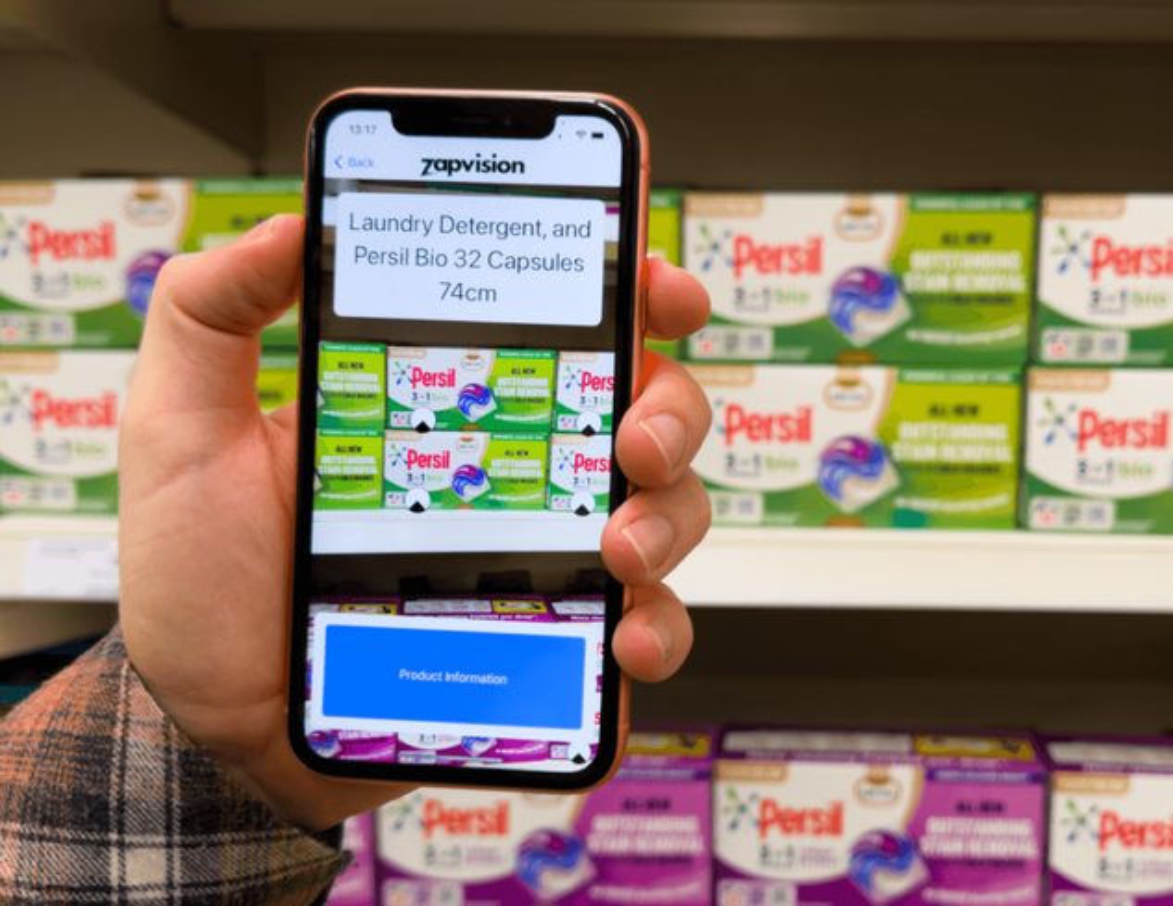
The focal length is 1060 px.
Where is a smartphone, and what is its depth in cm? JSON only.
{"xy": [462, 434], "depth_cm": 23.6}
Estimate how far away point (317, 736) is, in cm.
22.9
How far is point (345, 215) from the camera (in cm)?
23.1
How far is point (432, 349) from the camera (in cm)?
23.4
